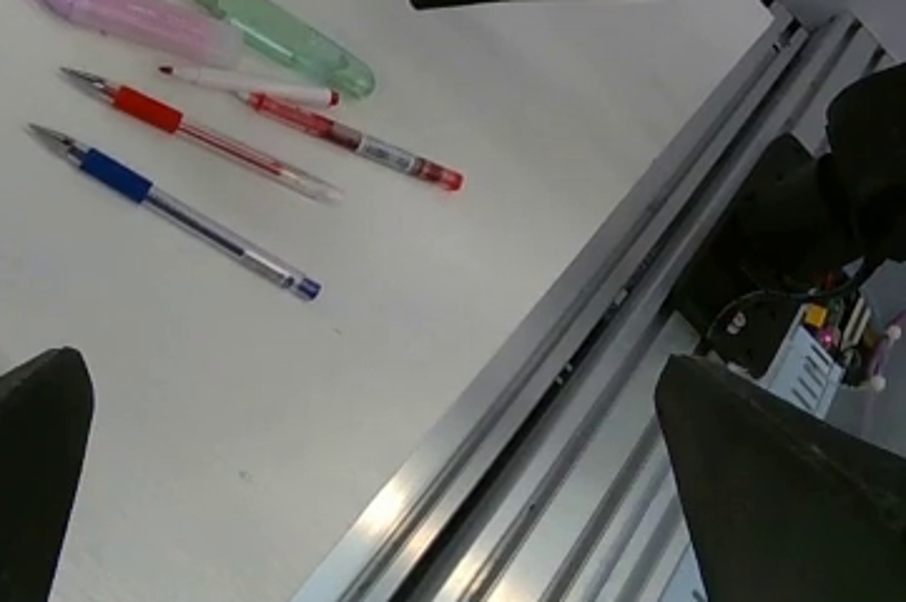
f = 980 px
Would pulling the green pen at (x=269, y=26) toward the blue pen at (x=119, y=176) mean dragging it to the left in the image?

yes

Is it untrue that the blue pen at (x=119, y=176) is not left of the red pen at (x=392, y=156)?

yes

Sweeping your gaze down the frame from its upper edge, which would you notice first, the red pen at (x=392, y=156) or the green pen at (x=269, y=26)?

the green pen

